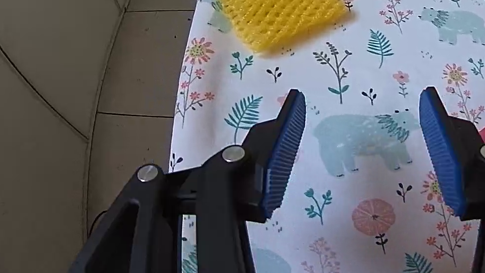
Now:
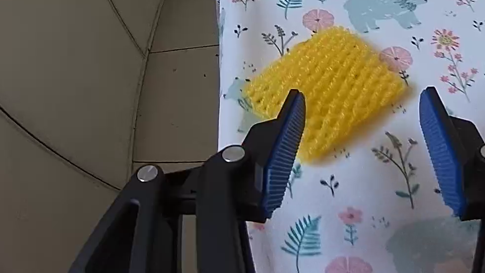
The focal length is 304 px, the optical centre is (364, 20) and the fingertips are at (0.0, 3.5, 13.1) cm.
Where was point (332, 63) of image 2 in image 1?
out of view
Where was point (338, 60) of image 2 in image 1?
out of view
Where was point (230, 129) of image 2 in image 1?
[201, 24]
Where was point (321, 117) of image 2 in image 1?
[275, 17]
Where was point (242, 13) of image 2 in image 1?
out of view
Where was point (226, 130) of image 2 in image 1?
[197, 26]
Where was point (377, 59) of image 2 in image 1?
out of view
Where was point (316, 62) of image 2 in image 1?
out of view
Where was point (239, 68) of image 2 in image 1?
out of view
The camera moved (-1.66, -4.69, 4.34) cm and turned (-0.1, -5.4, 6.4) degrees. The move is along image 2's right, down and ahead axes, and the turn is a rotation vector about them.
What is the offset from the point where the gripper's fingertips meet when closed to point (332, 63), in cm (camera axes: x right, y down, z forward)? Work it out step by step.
Match in image 1: out of view, so can't triangulate
Depth by eye ≈ 17.0 cm
Right of the camera = (x - centre x) · depth / focal length = (332 - 364) · 17.0 / 304 = -1.8 cm
Down from the camera = (y - centre y) · depth / focal length = (63 - 20) · 17.0 / 304 = 2.4 cm
Offset = (right, down, depth) - fingertips = (-1.8, 2.4, 17.0) - (0.0, 3.5, 13.1) = (-1.8, -1.1, 3.9) cm
If I closed now, would that point be between the fingertips? no
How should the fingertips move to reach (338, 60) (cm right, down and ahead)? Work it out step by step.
Match in image 1: out of view, so can't triangulate
Depth by eye ≈ 17.2 cm
Right of the camera = (x - centre x) · depth / focal length = (338 - 364) · 17.2 / 304 = -1.5 cm
Down from the camera = (y - centre y) · depth / focal length = (60 - 20) · 17.2 / 304 = 2.3 cm
Offset = (right, down, depth) - fingertips = (-1.5, 2.3, 17.2) - (0.0, 3.5, 13.1) = (-1.5, -1.2, 4.1) cm
If I closed now, would that point be between the fingertips? no
